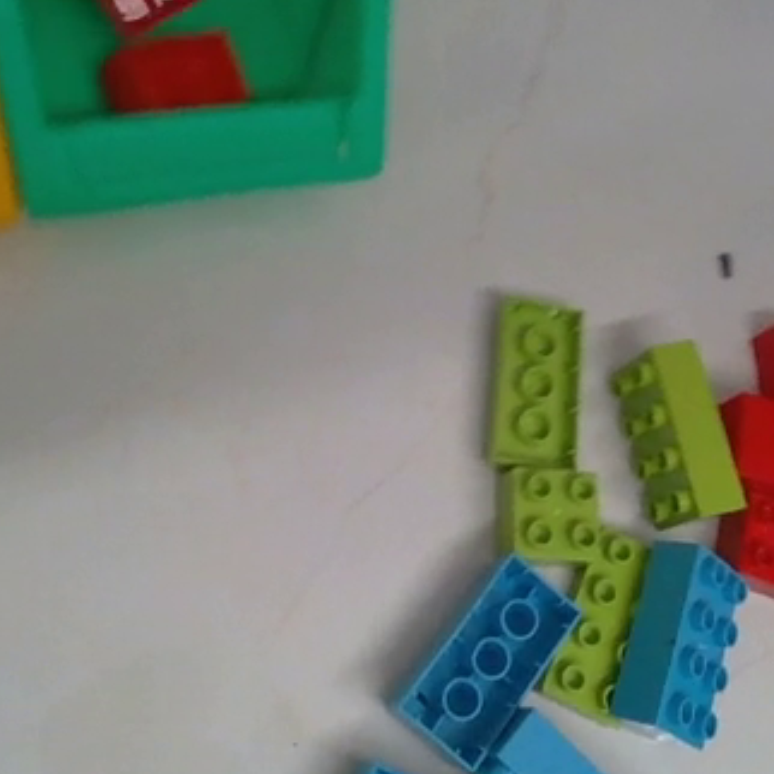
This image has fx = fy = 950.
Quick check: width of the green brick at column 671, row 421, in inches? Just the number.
1.4
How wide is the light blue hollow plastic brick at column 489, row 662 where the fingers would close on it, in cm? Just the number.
3.1
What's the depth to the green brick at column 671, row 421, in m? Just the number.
0.334
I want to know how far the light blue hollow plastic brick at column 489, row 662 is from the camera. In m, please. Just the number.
0.307
